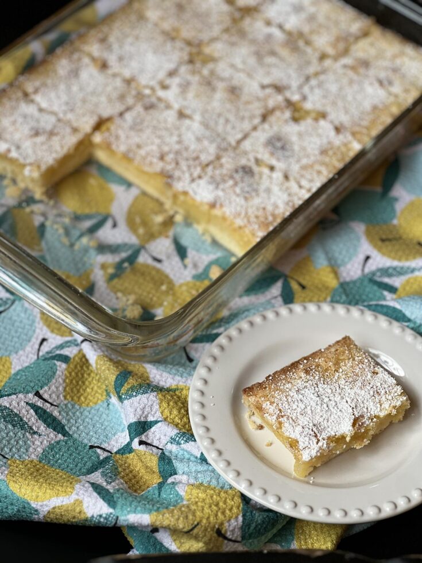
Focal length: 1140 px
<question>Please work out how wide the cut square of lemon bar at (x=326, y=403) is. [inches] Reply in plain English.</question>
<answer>Roughly 3.4 inches.</answer>
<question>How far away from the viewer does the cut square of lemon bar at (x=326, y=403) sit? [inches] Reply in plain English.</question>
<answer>Its depth is about 26.6 inches.</answer>
